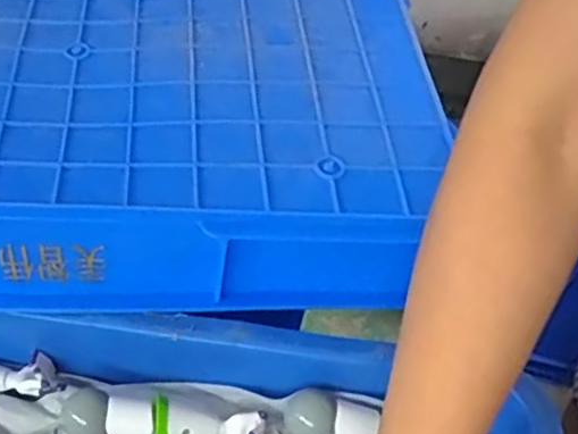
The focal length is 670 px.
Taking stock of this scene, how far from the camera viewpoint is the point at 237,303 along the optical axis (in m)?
0.46

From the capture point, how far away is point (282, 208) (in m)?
0.42

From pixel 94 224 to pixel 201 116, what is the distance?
11.1 centimetres

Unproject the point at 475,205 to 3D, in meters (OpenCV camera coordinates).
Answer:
(0.085, -0.005, 0.334)

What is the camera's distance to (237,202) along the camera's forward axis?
0.42 m

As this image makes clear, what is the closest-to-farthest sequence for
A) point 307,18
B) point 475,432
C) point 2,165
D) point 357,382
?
point 475,432 < point 2,165 < point 357,382 < point 307,18

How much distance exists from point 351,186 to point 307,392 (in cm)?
13.8

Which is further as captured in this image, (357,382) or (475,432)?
(357,382)

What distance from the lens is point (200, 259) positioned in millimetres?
432

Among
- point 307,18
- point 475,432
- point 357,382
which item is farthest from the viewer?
point 307,18

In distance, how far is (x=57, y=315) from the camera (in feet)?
1.40

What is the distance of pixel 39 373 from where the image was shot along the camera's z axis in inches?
17.23

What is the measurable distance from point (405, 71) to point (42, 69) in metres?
0.27

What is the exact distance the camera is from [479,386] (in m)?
0.32

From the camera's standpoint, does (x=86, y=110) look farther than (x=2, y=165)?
Yes

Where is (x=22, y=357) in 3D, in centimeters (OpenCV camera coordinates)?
(-19.4, 10.2, 46.3)

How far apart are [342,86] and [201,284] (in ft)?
0.58

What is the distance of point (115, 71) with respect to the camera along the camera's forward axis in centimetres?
48.8

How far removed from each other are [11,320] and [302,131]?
0.24 m

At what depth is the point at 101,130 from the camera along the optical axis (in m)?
0.45

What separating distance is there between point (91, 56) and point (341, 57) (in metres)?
0.19

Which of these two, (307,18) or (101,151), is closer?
(101,151)

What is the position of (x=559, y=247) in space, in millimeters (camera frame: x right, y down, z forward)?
(122, 15, 333)
